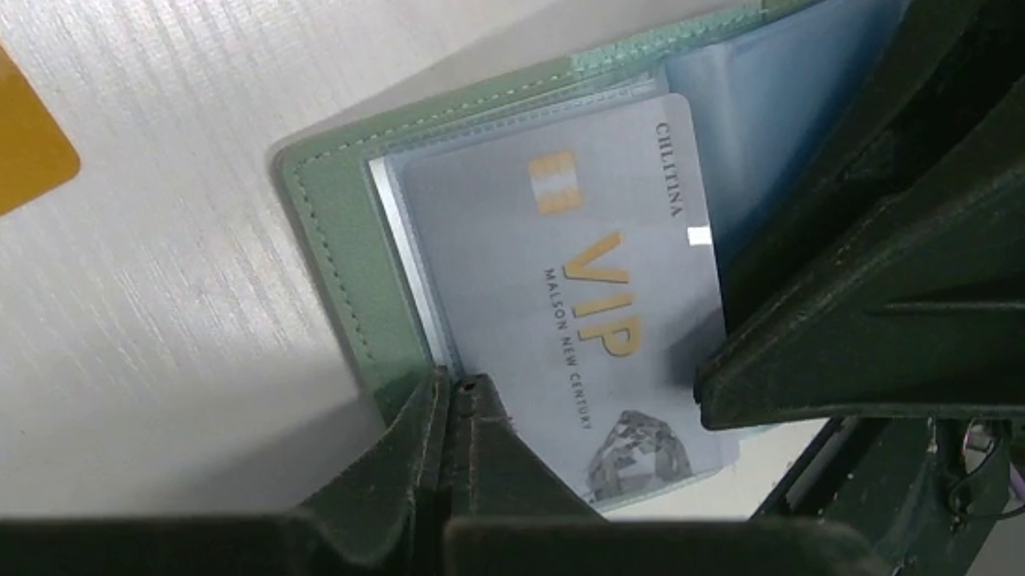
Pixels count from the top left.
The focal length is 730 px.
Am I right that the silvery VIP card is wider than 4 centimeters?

yes

